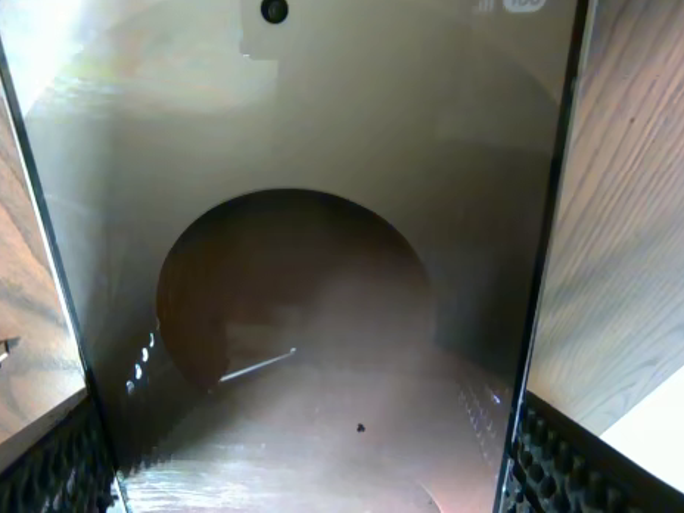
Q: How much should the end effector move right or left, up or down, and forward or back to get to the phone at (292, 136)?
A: left 3 millimeters, then up 57 millimeters, then back 3 millimeters
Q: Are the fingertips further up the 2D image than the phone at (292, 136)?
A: no
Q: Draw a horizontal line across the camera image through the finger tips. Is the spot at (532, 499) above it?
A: no
